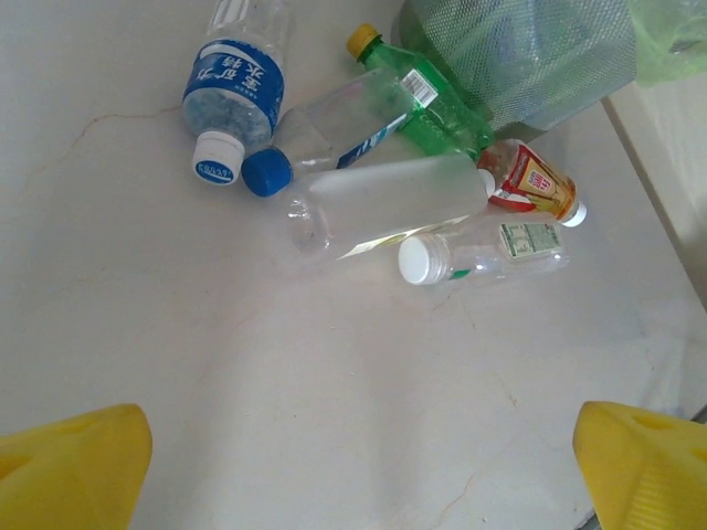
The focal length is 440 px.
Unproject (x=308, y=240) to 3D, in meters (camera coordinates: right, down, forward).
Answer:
(-0.031, -0.016, 0.295)

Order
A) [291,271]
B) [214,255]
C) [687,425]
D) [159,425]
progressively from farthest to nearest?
[291,271] > [214,255] > [159,425] > [687,425]

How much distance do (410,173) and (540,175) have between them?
6.23 inches

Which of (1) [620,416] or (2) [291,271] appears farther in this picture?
(2) [291,271]

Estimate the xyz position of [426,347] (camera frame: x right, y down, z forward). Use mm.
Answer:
(60, 68, 356)

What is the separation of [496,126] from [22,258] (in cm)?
40.3

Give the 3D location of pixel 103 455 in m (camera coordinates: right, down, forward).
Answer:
(-0.046, 0.035, 0.080)

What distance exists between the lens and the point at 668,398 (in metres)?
0.499

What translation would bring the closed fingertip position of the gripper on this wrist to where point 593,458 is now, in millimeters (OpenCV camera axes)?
(47, 4, -7)

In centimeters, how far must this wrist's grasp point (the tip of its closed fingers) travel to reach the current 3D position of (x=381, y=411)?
23.6

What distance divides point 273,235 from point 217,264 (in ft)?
0.158

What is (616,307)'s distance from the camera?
50.7 centimetres

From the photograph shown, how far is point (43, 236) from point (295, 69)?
0.244 metres

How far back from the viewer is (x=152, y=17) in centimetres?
33.3

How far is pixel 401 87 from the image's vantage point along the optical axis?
0.376 metres

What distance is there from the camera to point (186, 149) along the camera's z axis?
0.310 meters

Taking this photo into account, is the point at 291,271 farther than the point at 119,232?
Yes

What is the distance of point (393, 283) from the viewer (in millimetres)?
361

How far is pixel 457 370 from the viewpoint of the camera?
0.363 metres

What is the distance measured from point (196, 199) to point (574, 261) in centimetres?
41.5

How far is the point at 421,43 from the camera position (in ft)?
1.371

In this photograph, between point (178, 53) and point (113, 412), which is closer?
point (113, 412)

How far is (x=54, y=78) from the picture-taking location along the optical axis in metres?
0.282

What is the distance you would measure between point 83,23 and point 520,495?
48.9 centimetres

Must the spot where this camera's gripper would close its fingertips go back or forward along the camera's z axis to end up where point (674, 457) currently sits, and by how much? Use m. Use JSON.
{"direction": "back", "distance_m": 0.028}

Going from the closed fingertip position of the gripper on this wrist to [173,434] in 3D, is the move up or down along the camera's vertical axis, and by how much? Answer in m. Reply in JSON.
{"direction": "down", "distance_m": 0.063}

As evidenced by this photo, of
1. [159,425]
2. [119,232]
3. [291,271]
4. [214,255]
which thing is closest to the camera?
[159,425]
